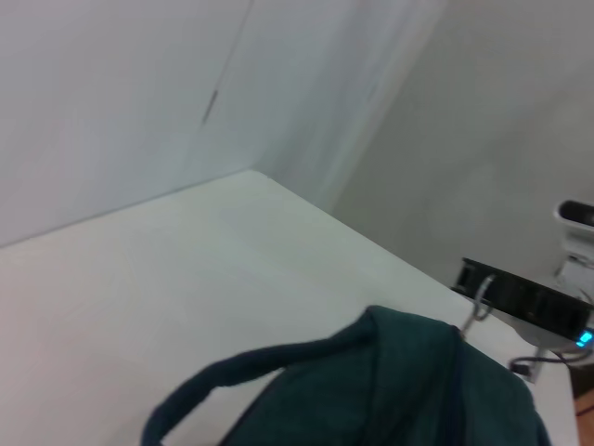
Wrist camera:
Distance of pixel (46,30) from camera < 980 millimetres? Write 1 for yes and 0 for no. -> 1
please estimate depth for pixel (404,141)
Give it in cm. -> Depth: 168.4 centimetres.
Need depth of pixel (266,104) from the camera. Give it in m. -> Somewhere near 0.830 metres.
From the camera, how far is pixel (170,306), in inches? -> Depth: 21.4 inches.
